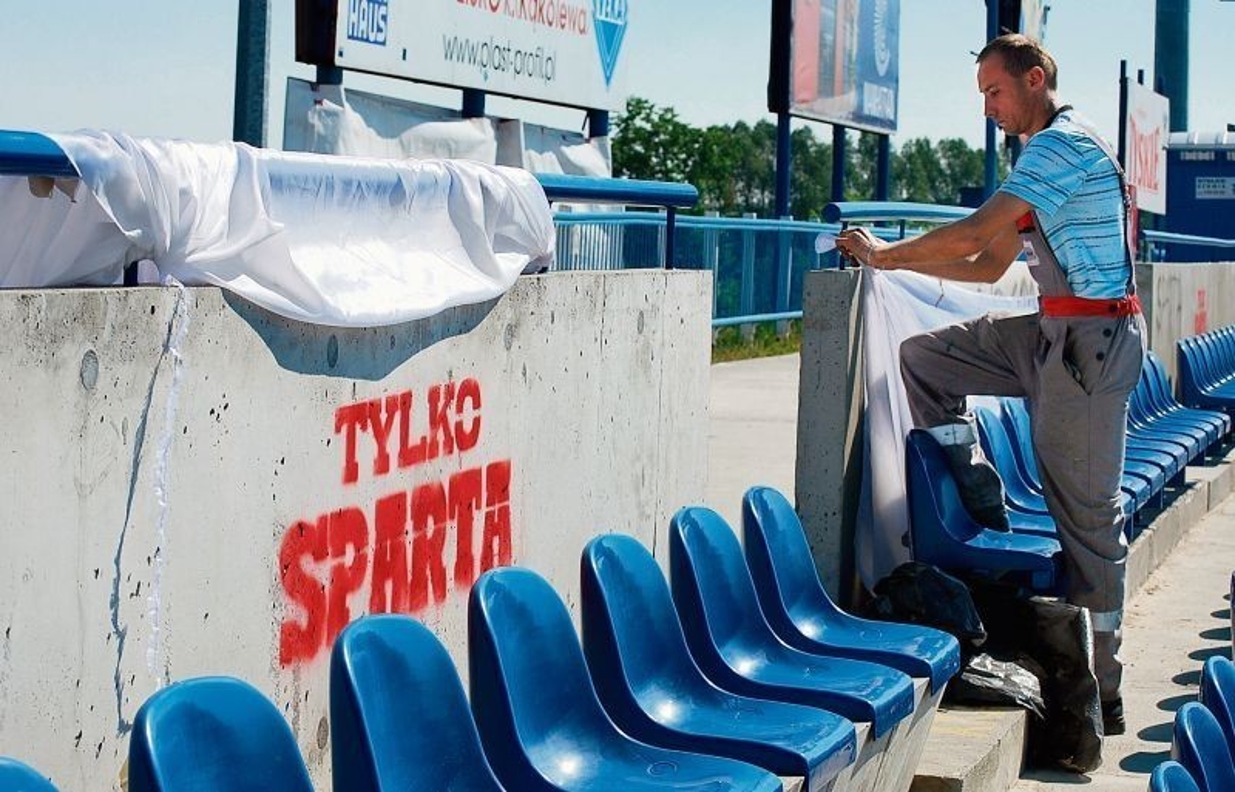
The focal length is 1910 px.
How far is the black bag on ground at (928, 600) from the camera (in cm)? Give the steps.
Endpoints: (872, 590), (987, 633)
Actual span ≈ 37.0 cm
Apparent span = √((987 − 872)² + (633 − 590)²) = 123 px
Depth = focal length × actual span / apparent span = 1910 × 37.0 / 123 = 574.6 cm
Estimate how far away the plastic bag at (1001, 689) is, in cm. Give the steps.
Endpoints: (946, 689), (1045, 706)
Actual span ≈ 30.4 cm
Apparent span = √((1045 − 946)² + (706 − 689)²) = 100 px
Depth = focal length × actual span / apparent span = 1910 × 30.4 / 100 = 580.6 cm
